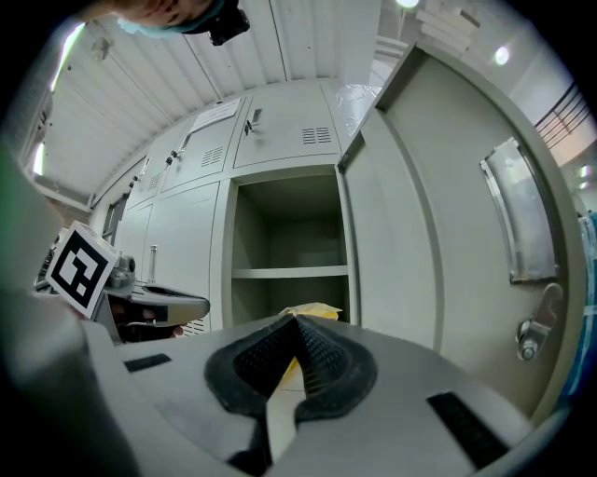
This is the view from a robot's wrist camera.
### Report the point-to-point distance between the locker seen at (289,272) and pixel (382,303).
Around 184 mm

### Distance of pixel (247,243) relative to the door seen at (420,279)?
Around 434 mm

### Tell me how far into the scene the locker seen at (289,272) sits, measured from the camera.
Around 289 mm

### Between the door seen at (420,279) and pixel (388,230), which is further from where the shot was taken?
Pixel (388,230)

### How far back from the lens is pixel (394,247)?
Around 143 mm

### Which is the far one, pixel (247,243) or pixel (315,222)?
Pixel (315,222)

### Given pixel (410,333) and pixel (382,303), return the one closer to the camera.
Pixel (410,333)

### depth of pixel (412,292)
Around 114 mm

